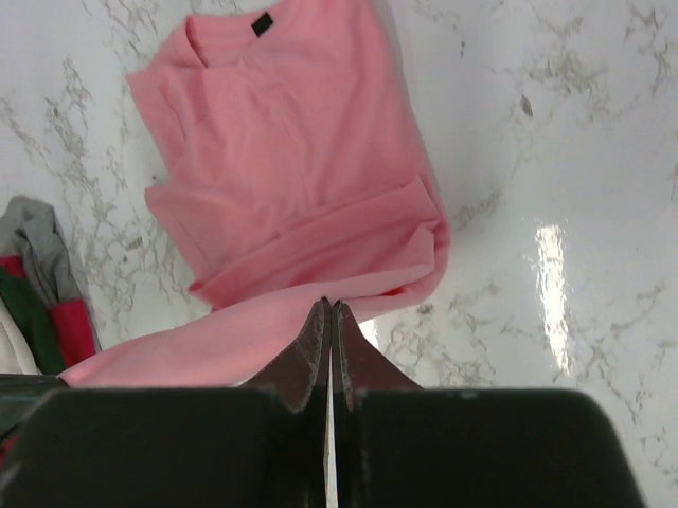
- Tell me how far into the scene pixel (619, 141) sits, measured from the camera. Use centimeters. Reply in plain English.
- From where the picture was taken, pixel (619, 141) is about 24.3 cm away.
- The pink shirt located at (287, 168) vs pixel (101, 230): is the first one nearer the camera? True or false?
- True
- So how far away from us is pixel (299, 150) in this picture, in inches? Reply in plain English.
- From where the picture was taken, pixel (299, 150) is about 12.3 in away.
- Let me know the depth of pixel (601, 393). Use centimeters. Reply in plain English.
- In this image, the depth of pixel (601, 393) is roughly 27.0 cm.
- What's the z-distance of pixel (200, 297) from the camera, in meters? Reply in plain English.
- Pixel (200, 297) lies at roughly 0.351 m from the camera.
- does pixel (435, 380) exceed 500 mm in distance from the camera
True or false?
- False
